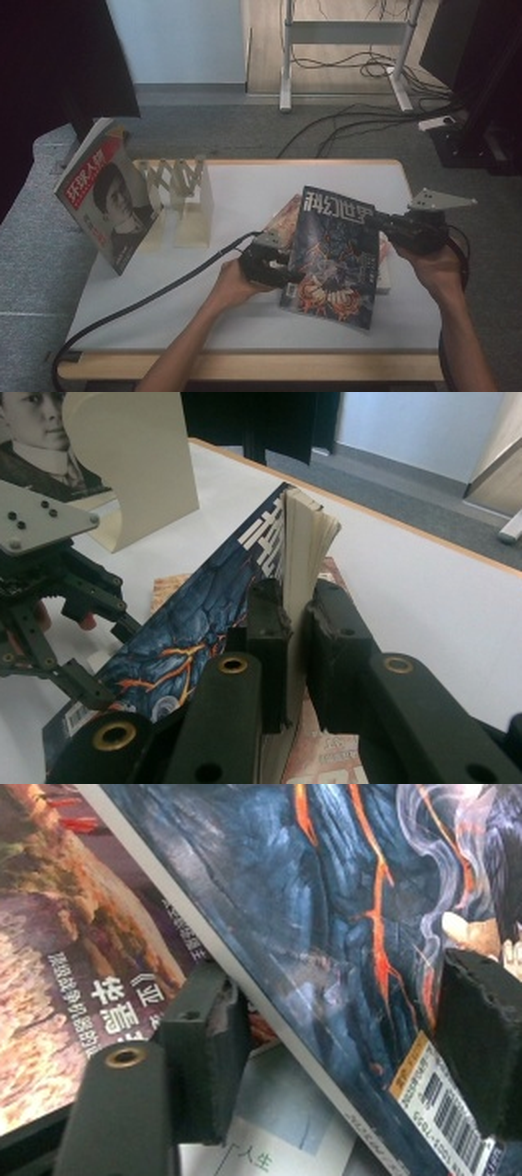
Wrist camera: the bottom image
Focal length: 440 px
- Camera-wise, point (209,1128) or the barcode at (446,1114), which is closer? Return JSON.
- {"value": "point (209,1128)"}
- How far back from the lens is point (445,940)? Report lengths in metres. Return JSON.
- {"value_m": 0.103}
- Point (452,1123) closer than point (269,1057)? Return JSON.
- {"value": true}
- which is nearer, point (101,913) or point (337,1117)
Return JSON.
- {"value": "point (337,1117)"}
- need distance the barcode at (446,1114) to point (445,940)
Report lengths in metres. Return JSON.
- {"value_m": 0.042}
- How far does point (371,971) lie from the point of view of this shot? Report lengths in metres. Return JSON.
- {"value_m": 0.091}
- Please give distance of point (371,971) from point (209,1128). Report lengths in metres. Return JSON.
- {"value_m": 0.045}
